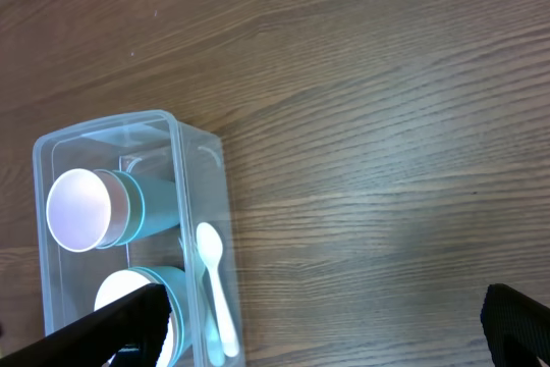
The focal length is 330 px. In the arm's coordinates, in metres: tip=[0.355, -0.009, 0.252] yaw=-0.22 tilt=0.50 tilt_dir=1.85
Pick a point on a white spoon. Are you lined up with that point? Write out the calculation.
White spoon: pixel (209, 241)
Spot straight below the gripper: (385, 218)
Error right in the image ~ -0.194 m
Error up in the image ~ -0.031 m
Image right, in the arm's axes = (cos(yaw), sin(yaw)) = (cos(-0.22), sin(-0.22)) = (0.976, -0.218)
Image up, in the arm's axes = (-sin(yaw), cos(yaw)) = (0.218, 0.976)
Move = error right * image right + error up * image up = -0.194 * (0.976, -0.218) + (-0.031) * (0.218, 0.976) = (-0.196, 0.012) m
New position = tip + move = (0.355, -0.009) + (-0.196, 0.012) = (0.159, 0.003) m
Length of the move = sqrt((-0.196)**2 + 0.012**2) = 0.196 m
Lined up (within 0.02 m)? 0.196 >= 0.02, so no
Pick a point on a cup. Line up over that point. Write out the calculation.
Cup: pixel (87, 207)
Spot straight below the gripper: (385, 218)
Error right in the image ~ -0.257 m
Error up in the image ~ 0.011 m
Image right, in the arm's axes = (cos(yaw), sin(yaw)) = (cos(-0.22), sin(-0.22)) = (0.976, -0.218)
Image up, in the arm's axes = (-sin(yaw), cos(yaw)) = (0.218, 0.976)
Move = error right * image right + error up * image up = -0.257 * (0.976, -0.218) + 0.011 * (0.218, 0.976) = (-0.248, 0.067) m
New position = tip + move = (0.355, -0.009) + (-0.248, 0.067) = (0.107, 0.058) m
Length of the move = sqrt((-0.248)**2 + 0.067**2) = 0.257 m
Lined up already (within 0.02 m)? 0.257 >= 0.02, so no
